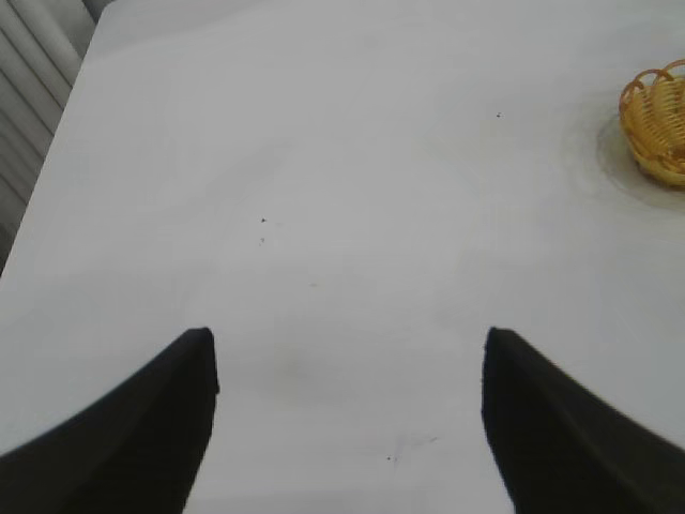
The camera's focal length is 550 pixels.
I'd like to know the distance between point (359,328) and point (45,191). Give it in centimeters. 29.3 cm
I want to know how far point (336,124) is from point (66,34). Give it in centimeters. 37.4 cm
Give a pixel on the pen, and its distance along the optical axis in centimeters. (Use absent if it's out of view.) absent
